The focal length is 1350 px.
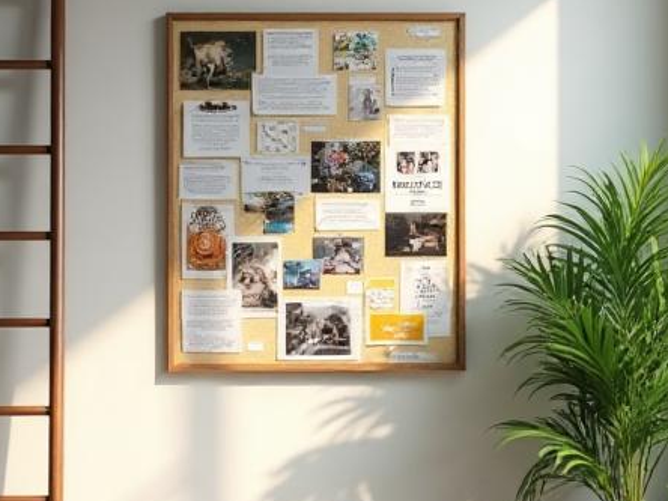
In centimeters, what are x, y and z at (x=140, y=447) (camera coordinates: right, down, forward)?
(-62, 63, 431)

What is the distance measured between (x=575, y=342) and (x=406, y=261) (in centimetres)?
68

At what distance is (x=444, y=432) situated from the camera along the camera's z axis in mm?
4340

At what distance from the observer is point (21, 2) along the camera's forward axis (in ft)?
14.5

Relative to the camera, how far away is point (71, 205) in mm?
4357

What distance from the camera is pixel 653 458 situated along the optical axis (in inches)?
173

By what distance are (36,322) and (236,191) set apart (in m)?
0.76

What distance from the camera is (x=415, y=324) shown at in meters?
4.34

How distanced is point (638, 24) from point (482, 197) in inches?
30.4

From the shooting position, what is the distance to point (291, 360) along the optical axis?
14.2 ft

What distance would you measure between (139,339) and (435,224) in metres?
1.02

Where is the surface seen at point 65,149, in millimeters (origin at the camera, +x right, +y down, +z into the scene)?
(-861, -323, 4340)

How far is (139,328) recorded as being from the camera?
4.34 meters

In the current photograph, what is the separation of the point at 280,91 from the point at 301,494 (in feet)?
4.26

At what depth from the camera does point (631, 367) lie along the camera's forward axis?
393cm

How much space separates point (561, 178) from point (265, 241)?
99cm

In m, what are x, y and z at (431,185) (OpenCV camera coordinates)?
(0.31, -0.21, 4.37)

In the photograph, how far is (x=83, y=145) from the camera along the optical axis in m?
4.37
